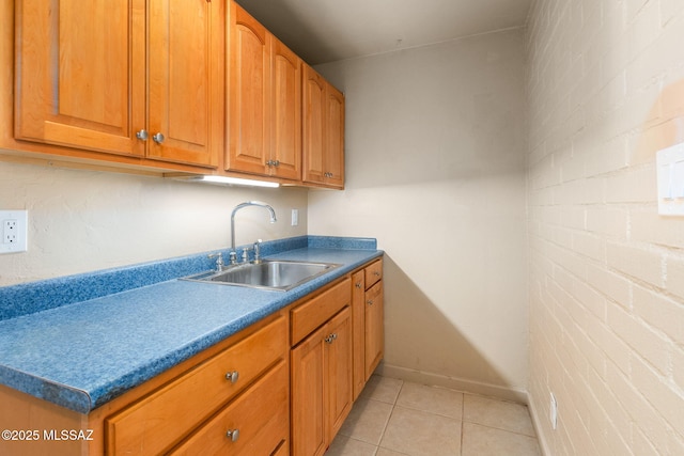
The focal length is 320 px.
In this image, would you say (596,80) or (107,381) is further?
(596,80)

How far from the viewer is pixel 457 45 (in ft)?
7.17

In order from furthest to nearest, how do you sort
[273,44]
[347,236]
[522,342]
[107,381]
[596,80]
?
[347,236], [522,342], [273,44], [596,80], [107,381]

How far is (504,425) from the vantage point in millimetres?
1847

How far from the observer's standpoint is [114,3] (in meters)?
0.92

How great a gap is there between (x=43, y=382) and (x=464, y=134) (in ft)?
7.53

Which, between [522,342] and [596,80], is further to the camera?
[522,342]

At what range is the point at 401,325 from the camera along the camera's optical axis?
92.6 inches

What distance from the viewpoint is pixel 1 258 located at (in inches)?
36.5

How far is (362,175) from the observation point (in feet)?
8.04

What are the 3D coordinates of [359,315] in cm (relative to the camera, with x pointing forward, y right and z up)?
(192, 11, -52)

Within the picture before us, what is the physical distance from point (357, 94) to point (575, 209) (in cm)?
177

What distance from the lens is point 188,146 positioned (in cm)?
115

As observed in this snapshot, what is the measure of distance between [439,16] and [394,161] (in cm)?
92

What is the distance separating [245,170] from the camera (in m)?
1.41

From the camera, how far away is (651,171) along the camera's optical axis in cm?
66

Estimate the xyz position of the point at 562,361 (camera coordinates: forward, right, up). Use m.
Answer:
(1.28, 0.88, -0.53)

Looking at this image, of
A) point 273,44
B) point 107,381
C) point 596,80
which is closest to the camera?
point 107,381

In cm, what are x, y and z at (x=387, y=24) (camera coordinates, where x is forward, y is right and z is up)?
(201, 28, 128)

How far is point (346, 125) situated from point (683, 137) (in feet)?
6.93

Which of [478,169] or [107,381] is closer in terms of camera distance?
[107,381]

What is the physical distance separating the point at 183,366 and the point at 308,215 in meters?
1.92

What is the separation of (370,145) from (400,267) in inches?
36.9
